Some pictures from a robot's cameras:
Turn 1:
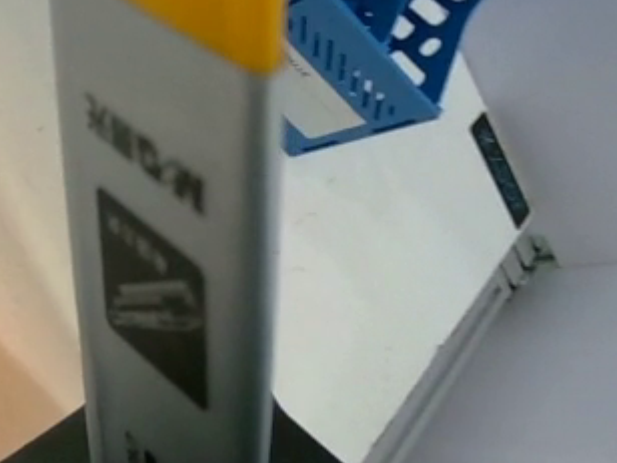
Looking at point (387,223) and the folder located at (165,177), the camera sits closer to the folder located at (165,177).
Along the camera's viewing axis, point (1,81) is 41.0 centimetres out.
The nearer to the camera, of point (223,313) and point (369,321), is point (223,313).
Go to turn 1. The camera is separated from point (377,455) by 59.0 centimetres.
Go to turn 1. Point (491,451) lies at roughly 61.6 centimetres from the camera.
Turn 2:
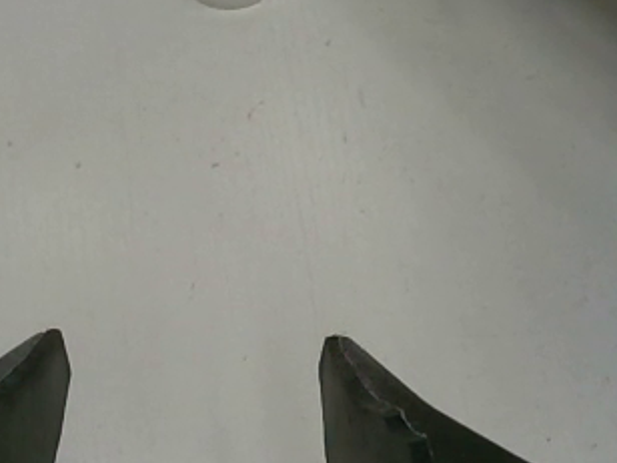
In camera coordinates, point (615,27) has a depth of 41.1 centimetres.
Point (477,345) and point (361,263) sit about 6.0 centimetres from each other.
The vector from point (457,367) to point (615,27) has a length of 20.0 centimetres.
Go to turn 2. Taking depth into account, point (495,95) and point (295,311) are 14.8 centimetres apart.
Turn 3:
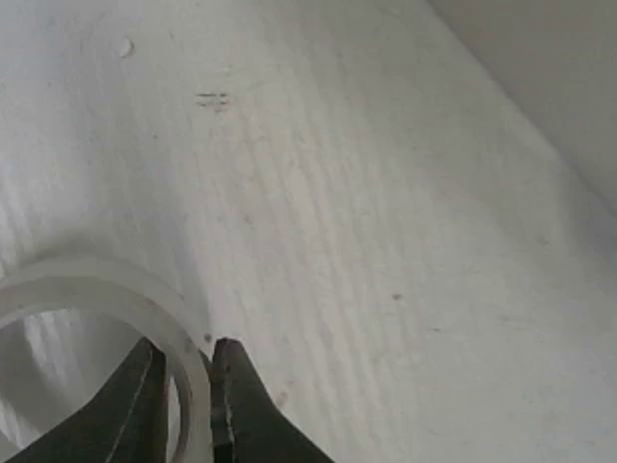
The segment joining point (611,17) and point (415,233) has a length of 6.4 centimetres.
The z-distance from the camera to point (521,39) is 15.0 centimetres.
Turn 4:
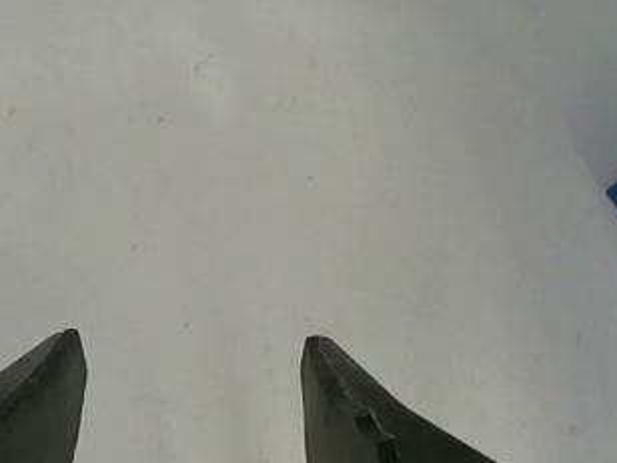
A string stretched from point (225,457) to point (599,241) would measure 19.1 centimetres.
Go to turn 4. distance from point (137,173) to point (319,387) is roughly 23.1 centimetres
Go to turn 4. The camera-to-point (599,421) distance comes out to 33.0 centimetres.
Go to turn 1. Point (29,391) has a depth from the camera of 39.9 centimetres.
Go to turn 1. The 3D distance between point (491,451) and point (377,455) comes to 9.3 centimetres.
